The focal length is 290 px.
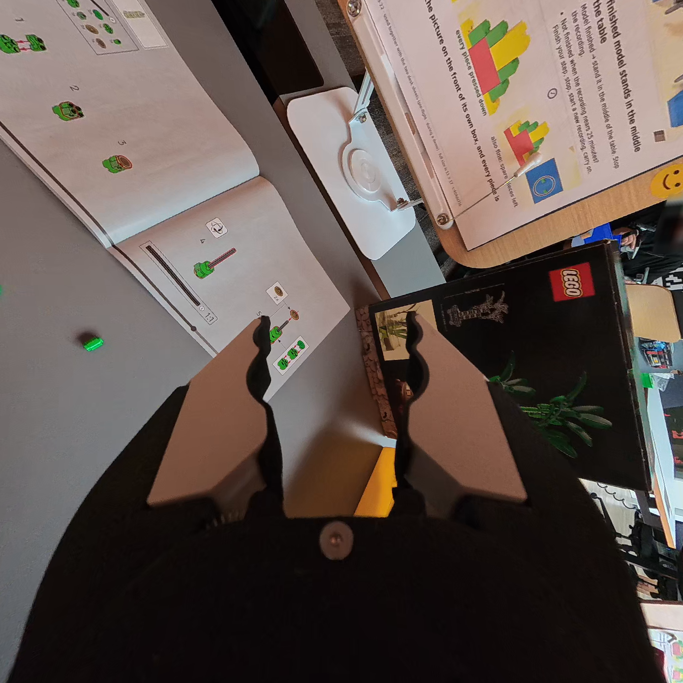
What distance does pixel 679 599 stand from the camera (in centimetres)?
287.7

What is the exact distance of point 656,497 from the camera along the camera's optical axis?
182.7 centimetres

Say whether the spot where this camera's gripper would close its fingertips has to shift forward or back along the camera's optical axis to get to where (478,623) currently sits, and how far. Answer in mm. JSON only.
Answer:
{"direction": "back", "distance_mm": 112}

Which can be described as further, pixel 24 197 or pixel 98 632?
pixel 24 197

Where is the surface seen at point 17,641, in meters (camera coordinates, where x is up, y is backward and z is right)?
(-0.196, -0.187, -0.212)

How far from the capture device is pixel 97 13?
0.244m

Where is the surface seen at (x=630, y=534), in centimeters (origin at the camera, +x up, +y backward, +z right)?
(-214.5, -319.1, 321.9)

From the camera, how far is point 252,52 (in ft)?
1.108

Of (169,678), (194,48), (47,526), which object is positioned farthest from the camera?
(194,48)

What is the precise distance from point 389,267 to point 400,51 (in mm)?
246

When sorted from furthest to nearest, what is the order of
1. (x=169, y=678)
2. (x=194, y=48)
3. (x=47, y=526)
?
(x=194, y=48)
(x=47, y=526)
(x=169, y=678)

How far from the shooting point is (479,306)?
10.77 inches

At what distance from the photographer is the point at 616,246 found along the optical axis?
0.216 metres

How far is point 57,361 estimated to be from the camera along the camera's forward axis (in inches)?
8.28

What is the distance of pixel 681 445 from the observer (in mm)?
3814

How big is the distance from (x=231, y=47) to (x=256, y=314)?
29.8cm

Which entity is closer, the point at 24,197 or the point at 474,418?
the point at 474,418

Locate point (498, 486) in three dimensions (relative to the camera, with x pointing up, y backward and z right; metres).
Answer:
(-0.032, -0.062, 0.034)

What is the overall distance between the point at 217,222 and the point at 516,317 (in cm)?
29.6

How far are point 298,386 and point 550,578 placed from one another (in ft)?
0.981

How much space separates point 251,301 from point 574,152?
0.331 metres

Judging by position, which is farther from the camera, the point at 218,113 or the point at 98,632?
the point at 218,113

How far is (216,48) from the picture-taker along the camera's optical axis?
0.307 m

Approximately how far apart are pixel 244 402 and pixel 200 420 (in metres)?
0.012

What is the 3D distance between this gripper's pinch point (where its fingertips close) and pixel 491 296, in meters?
0.181

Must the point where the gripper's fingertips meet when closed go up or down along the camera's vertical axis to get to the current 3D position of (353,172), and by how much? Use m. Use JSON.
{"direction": "up", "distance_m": 0.226}

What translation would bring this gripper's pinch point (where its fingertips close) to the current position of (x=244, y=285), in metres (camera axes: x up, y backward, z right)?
(0.046, -0.150, -0.101)
